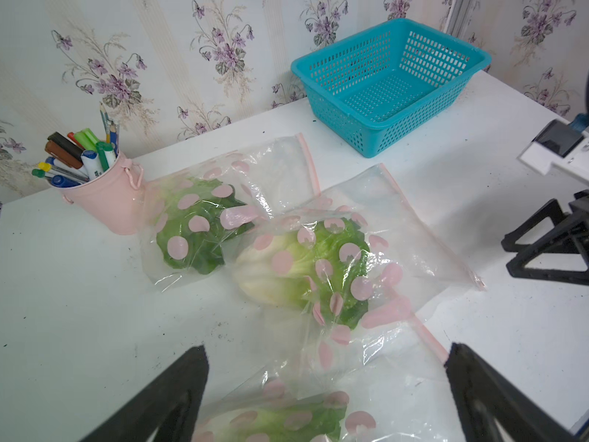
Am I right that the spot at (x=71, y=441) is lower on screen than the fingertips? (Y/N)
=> Y.
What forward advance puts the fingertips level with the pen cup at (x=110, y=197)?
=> I'd say 26.0 centimetres.
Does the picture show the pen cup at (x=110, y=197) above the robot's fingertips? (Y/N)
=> Y.
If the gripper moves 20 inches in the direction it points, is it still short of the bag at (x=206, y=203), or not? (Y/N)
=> N
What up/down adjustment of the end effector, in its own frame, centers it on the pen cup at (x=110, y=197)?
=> It's 4.5 centimetres down.
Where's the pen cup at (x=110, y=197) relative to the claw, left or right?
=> I'd say left.
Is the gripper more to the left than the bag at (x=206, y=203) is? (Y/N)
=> N
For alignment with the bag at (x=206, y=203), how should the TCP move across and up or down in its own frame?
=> The gripper should go 15.2 centimetres left and 3.7 centimetres down.
